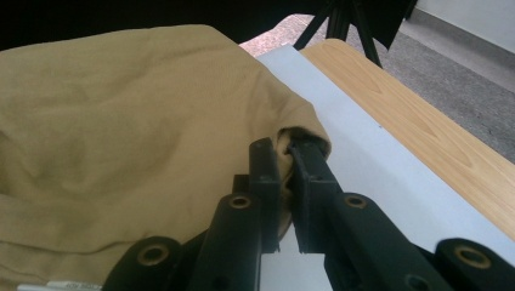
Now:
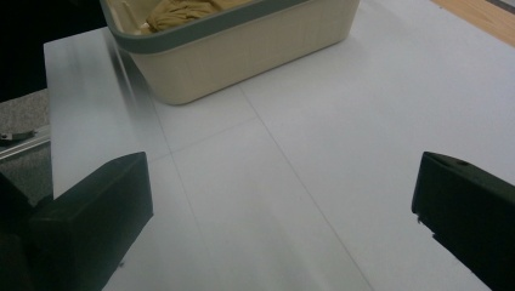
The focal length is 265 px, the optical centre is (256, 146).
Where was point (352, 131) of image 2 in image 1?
out of view
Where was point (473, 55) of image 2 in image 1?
[411, 202]
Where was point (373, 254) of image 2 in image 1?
out of view
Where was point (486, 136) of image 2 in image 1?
out of view
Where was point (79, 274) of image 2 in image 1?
on the gripper
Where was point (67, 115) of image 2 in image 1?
out of view
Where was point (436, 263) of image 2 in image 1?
out of view
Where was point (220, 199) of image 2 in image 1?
out of view
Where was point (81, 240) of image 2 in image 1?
on the gripper
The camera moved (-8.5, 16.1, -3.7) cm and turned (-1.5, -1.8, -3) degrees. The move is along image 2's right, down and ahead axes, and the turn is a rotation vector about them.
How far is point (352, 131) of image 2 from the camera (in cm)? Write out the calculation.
Match in image 1: out of view, so can't triangulate
Estimated depth ≈ 24.8 cm
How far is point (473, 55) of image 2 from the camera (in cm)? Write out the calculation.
Match in image 1: (411, 202)
Lens distortion: small
With the camera's turn undone = (411, 202) rotated by (1.5, 1.8, 3) degrees = (418, 204)
Shift in y = 204 − 55 = 149 px
Pixels from centre = 204 − 146 = 58 px
Depth = (focal length × move down − pixels from centre × move ahead) / shift = (265 × 16.1 − 58 × (-3.7)) / 149 = (4266.5 − (-214.6)) / 149 = 4481.1 / 149 = 30.1 cm
